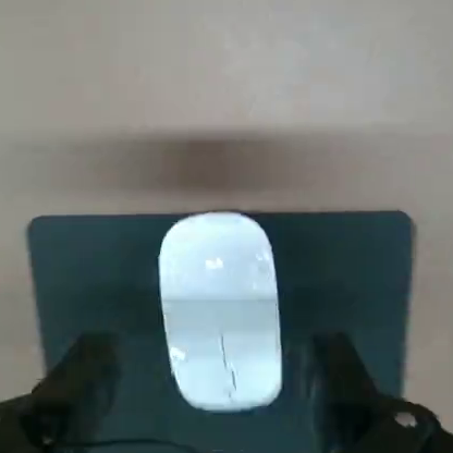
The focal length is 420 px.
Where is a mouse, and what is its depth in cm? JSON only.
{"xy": [220, 314], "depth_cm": 20.7}
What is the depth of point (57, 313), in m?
0.24
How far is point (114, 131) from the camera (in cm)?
21.4
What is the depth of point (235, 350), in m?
0.21
